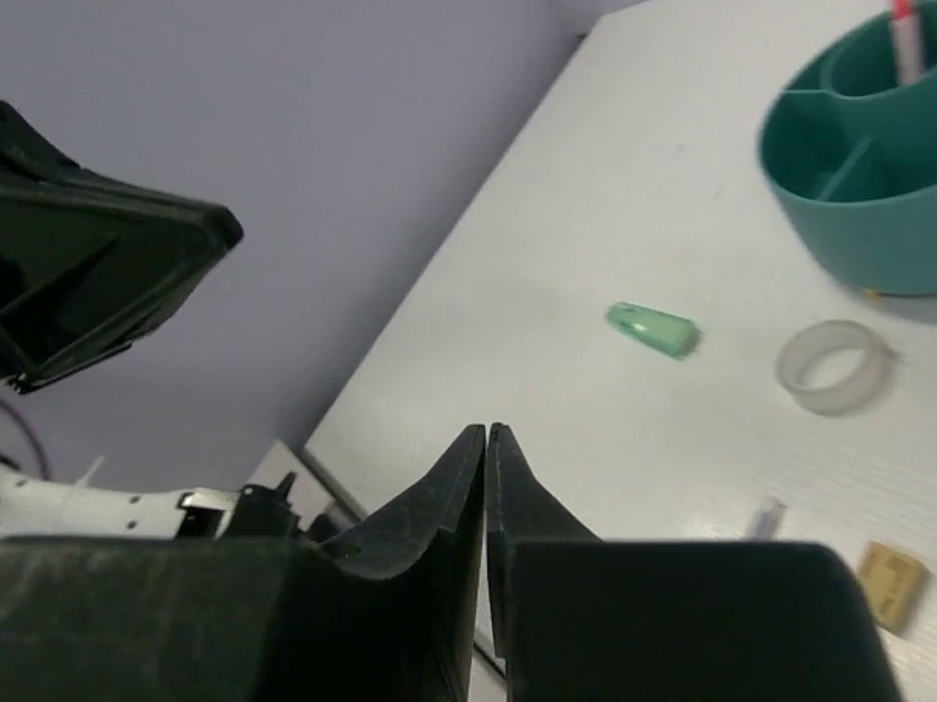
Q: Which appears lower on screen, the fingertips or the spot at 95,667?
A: The spot at 95,667
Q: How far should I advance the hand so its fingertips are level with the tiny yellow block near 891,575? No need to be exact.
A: 2 cm
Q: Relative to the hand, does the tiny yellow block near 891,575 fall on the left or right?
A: Right
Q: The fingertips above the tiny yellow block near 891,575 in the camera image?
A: Yes
